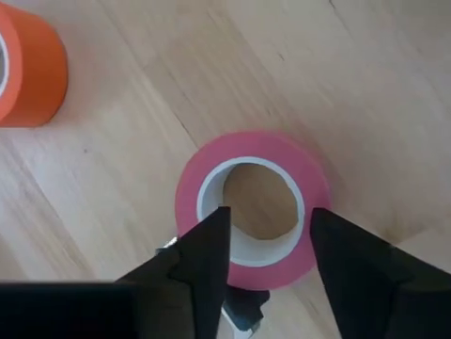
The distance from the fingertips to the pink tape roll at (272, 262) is 1.5 cm.
